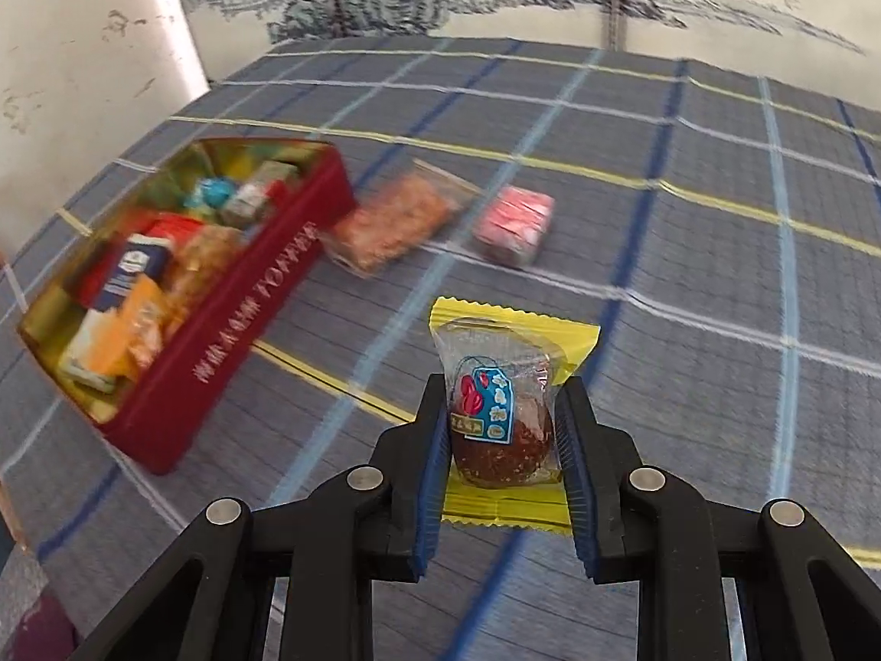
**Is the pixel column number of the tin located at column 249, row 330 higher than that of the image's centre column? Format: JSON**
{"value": "no"}

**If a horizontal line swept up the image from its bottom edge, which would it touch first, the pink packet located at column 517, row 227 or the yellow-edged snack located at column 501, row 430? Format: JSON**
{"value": "the yellow-edged snack"}

